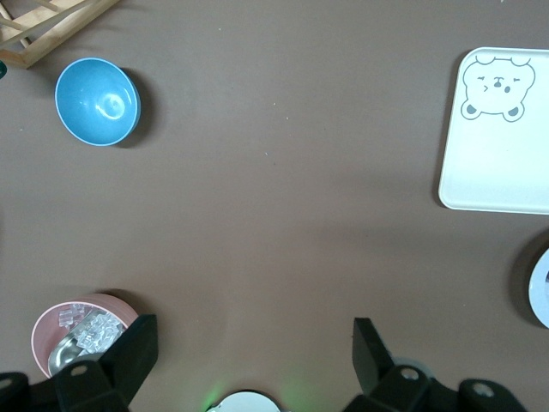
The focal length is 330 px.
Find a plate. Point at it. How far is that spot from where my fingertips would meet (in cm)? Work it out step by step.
Where the fingertips would meet: pixel (256, 335), depth ≈ 16.4 cm
Plate: pixel (496, 154), depth ≈ 57.1 cm
Forward = object depth - fingertip depth = 57.1 - 16.4 = 40.7 cm
Right of the fingertips ≈ 39.0 cm
Down from the fingertips ≈ -15.7 cm
Straight-line distance = √(forward² + right² + down²) = √(40.7² + 39.0² + (-15.7)²) = 58.5 cm
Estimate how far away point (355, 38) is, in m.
0.54
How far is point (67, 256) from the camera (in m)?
0.65
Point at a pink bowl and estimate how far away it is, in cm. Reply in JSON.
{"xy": [48, 334], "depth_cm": 62.2}
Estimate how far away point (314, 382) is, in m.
0.69
